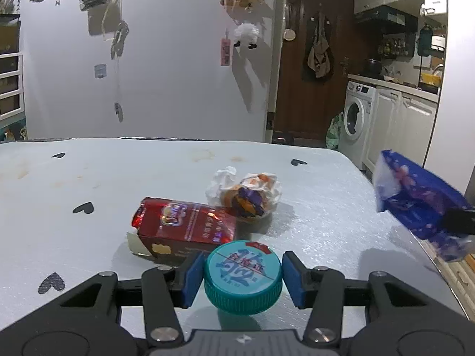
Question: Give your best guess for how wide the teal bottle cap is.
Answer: 3.9 centimetres

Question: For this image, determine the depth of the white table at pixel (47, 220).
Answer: 23.7 centimetres

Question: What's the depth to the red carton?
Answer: 21.0 centimetres

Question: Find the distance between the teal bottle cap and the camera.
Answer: 12.6 centimetres

